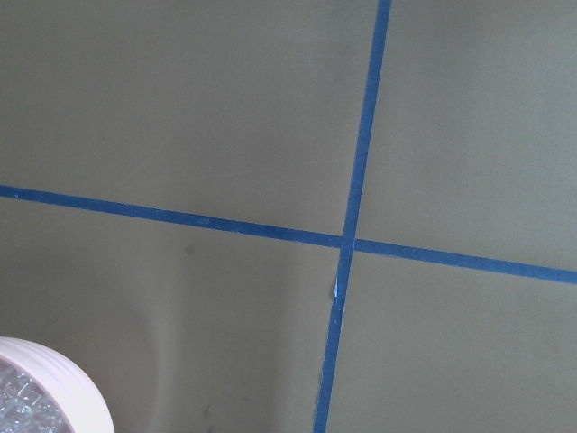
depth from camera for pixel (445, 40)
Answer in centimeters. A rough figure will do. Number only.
34

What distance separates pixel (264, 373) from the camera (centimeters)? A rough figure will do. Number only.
34

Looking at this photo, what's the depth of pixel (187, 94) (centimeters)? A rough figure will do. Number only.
35

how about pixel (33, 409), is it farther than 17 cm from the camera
yes

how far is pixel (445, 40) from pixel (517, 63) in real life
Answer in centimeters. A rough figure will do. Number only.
6

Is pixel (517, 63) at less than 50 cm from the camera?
yes

